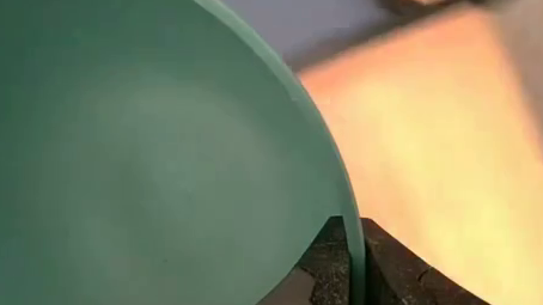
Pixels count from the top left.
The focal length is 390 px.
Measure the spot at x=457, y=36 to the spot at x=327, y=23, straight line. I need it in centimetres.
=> Roughly 12.6 centimetres in a straight line.
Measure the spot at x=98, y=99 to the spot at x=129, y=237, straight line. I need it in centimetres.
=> Roughly 4.9 centimetres in a straight line.
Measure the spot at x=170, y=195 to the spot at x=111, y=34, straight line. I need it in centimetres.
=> Roughly 5.3 centimetres in a straight line.
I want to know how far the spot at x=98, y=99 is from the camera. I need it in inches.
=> 5.1 inches.
